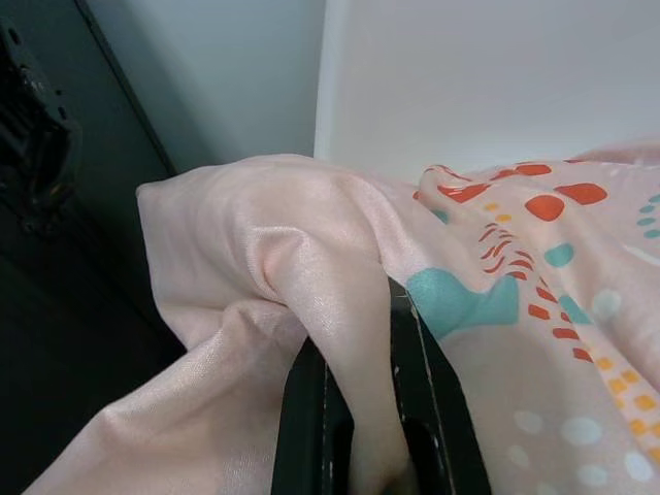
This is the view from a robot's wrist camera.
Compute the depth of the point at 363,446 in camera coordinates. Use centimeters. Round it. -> ~6 cm
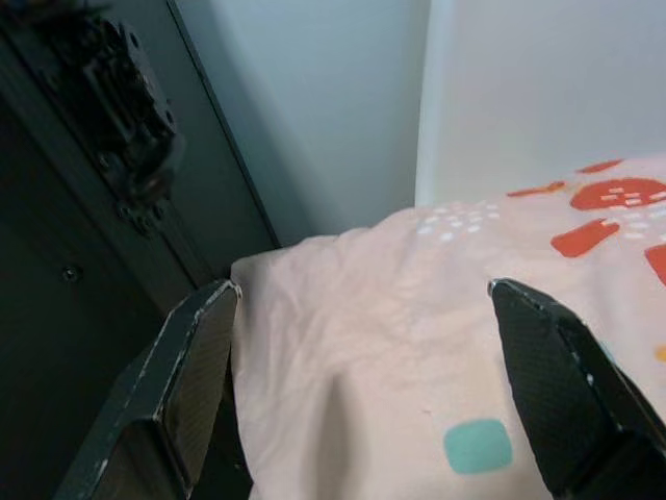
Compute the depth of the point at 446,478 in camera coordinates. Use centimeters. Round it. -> ~15 cm
